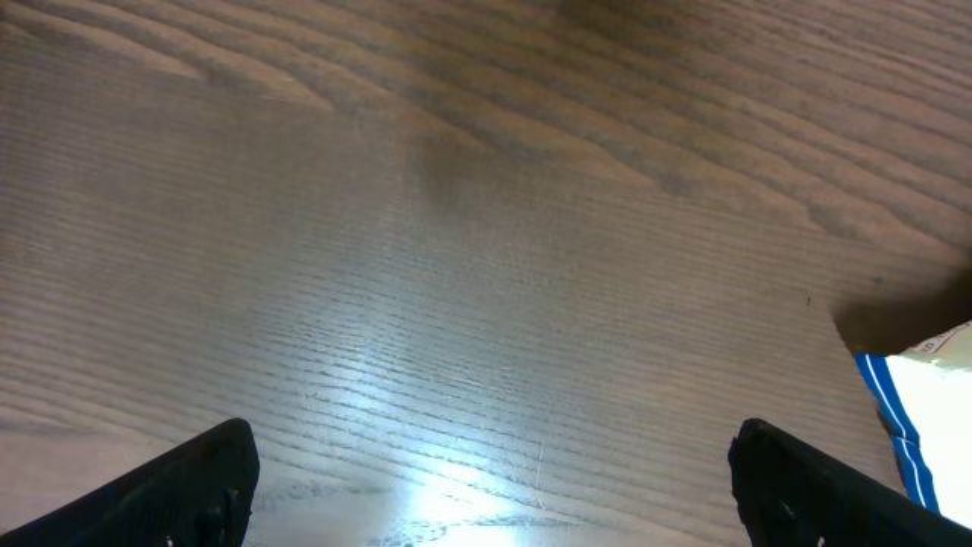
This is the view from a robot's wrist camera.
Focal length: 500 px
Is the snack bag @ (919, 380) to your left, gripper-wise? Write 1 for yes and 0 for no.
0

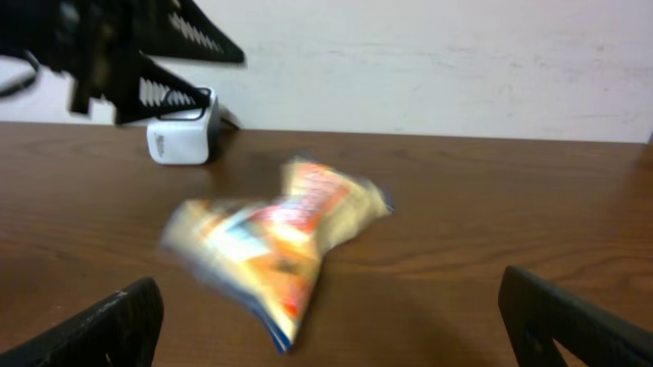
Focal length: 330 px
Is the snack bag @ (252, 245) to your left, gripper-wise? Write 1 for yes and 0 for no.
1

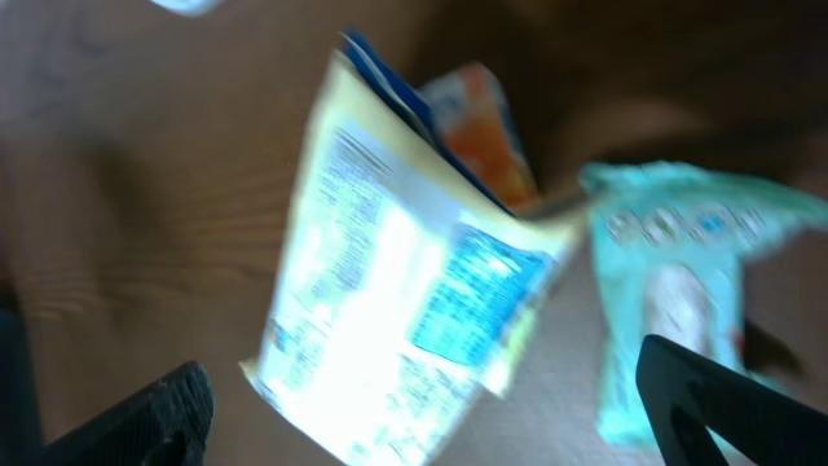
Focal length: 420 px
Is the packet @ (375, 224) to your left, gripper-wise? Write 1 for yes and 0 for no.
1

